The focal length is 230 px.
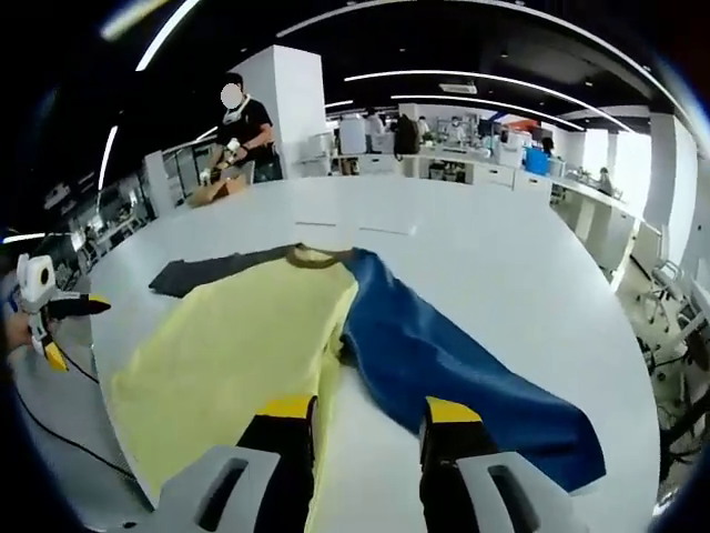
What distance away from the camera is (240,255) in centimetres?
43.2

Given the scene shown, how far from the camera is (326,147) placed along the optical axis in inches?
92.28

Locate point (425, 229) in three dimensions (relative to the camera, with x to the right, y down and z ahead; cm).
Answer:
(12.6, -12.1, 46.6)

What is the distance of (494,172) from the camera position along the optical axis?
5.659 feet

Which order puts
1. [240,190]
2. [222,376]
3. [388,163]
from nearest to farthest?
1. [222,376]
2. [240,190]
3. [388,163]

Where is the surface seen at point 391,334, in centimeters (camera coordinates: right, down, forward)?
(2.8, 5.0, 24.1)

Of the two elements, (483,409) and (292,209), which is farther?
(292,209)

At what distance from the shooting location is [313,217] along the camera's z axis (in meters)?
0.573

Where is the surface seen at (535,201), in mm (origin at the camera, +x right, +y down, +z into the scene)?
(649, -327, 676)

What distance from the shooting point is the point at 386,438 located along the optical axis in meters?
0.152

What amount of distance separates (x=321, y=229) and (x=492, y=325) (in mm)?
399

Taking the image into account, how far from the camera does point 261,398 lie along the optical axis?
0.593 feet

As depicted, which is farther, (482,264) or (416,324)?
(482,264)

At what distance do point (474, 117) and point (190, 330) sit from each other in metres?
6.230

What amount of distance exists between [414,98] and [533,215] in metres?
5.837

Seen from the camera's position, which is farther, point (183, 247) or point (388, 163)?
point (388, 163)

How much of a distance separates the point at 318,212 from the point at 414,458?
1.932 ft

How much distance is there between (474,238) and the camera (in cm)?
42.8

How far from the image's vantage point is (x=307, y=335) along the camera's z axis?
23.4 centimetres

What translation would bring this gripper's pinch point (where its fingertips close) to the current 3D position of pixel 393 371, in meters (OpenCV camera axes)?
(0.015, 0.021, 0.077)

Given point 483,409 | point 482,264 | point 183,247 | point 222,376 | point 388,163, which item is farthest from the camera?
point 388,163

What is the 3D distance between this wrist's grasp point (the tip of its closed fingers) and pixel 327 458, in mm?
84

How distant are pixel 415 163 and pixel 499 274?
2826mm

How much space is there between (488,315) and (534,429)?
0.151m

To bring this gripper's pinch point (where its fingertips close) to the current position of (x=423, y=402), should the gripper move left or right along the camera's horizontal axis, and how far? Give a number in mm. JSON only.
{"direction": "right", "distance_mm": 37}

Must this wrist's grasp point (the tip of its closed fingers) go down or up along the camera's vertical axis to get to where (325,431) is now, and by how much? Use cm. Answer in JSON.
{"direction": "down", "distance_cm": 5.8}

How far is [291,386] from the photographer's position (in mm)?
188
